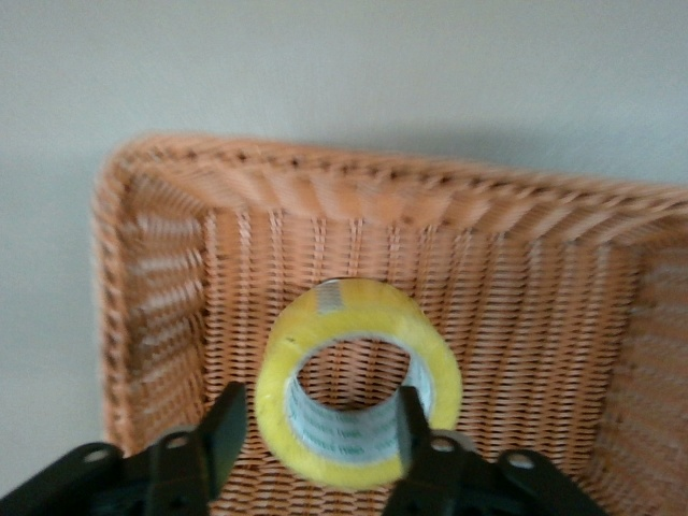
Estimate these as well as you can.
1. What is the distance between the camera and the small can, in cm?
I don't see a small can.
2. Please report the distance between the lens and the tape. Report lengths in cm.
21.4 cm
